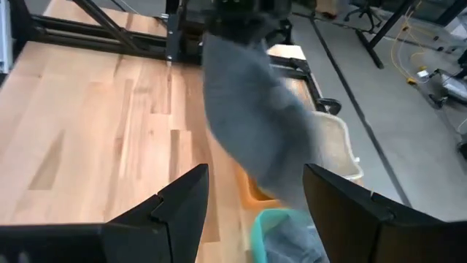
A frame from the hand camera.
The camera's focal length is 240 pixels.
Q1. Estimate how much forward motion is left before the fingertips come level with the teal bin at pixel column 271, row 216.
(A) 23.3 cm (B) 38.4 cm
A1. A

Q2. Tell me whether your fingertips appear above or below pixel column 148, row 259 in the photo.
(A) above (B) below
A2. A

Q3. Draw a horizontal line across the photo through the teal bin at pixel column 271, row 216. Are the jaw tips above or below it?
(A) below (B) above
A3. B

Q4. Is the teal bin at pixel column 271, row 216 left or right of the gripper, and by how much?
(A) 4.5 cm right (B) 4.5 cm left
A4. A

